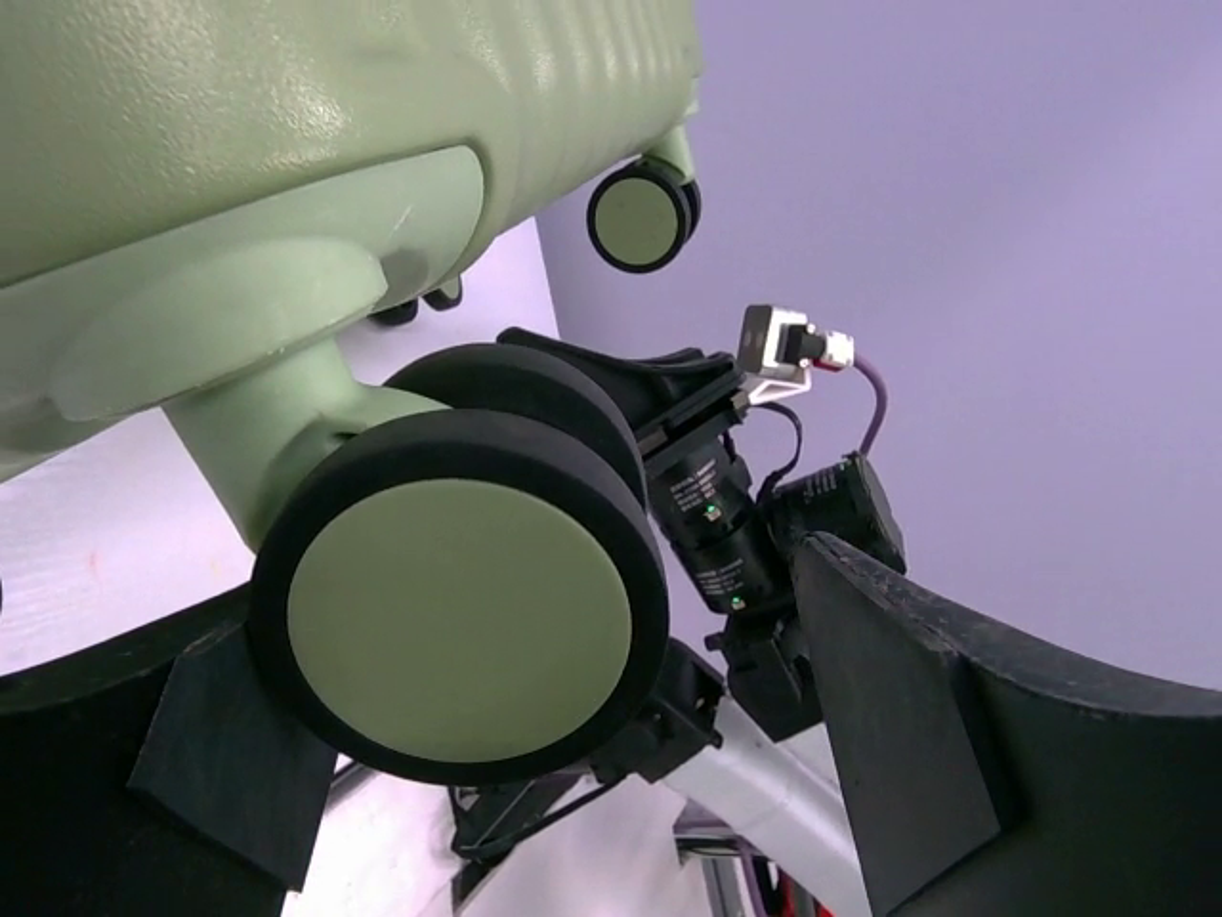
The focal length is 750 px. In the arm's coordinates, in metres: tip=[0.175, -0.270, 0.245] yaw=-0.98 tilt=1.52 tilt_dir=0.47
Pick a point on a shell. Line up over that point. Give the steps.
Shell: pixel (289, 115)
Where the gripper would land: left of the picture
Offset right in the picture ≈ -0.087 m (measured parallel to the ground, though from here the point appears right of the landing spot)
Offset up in the picture ≈ 0.022 m
Picture right, in the arm's axes = (cos(yaw), sin(yaw)) = (cos(-0.98), sin(-0.98)) = (0.557, -0.830)
Picture up, in the arm's axes = (-sin(yaw), cos(yaw)) = (0.830, 0.557)
Move = offset right × picture right + offset up × picture up = -0.087 × (0.557, -0.830) + 0.022 × (0.830, 0.557) = (-0.030, 0.084) m
New position = tip + move = (0.175, -0.270) + (-0.030, 0.084) = (0.145, -0.186) m
Distance to move = √((-0.030)² + 0.084²) = 0.089 m
Lined up before the move (within 0.02 m)? 0.089 ≥ 0.02, so no
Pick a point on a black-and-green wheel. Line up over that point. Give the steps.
Black-and-green wheel: pixel (461, 597)
Where the gripper would land: left of the picture
Offset right in the picture ≈ -0.044 m (measured parallel to the ground, though from here the point appears right of the landing spot)
Offset up in the picture ≈ -0.027 m
Picture right, in the arm's axes = (cos(yaw), sin(yaw)) = (cos(-0.98), sin(-0.98)) = (0.557, -0.830)
Picture up, in the arm's axes = (-sin(yaw), cos(yaw)) = (0.830, 0.557)
Move = offset right × picture right + offset up × picture up = -0.044 × (0.557, -0.830) + (-0.027) × (0.830, 0.557) = (-0.047, 0.021) m
New position = tip + move = (0.175, -0.270) + (-0.047, 0.021) = (0.128, -0.249) m
Distance to move = √((-0.047)² + 0.021²) = 0.051 m
Lined up before the move (within 0.02 m)? 0.051 ≥ 0.02, so no
